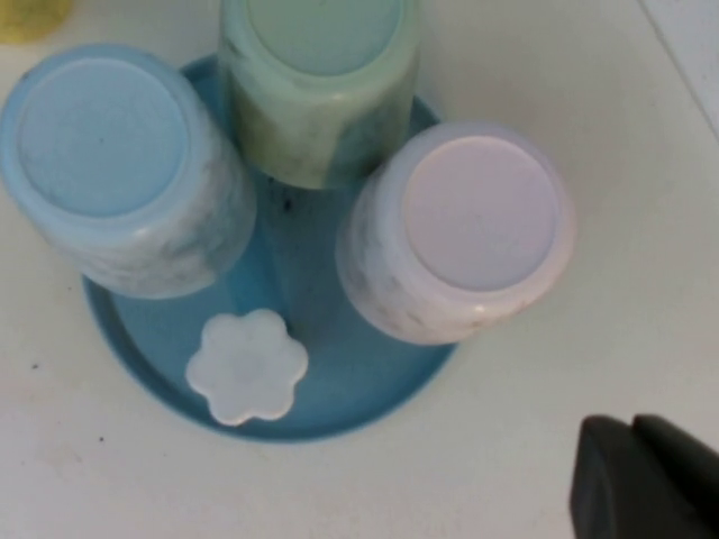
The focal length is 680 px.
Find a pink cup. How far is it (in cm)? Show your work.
Position in the image: (478, 212)
Endpoints: (407, 144), (496, 322)
Apparent size = √((496 - 407)² + (322 - 144)²) = 199 px
Physical size ≈ 5.8 cm
Distance from the camera = focal length × physical size / apparent size = 680 × 5.8 / 199 = 19.8 cm
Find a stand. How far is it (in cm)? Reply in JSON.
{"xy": [337, 381], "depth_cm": 34.0}
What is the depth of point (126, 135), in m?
0.189
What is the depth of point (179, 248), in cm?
20.6
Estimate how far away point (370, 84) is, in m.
0.198
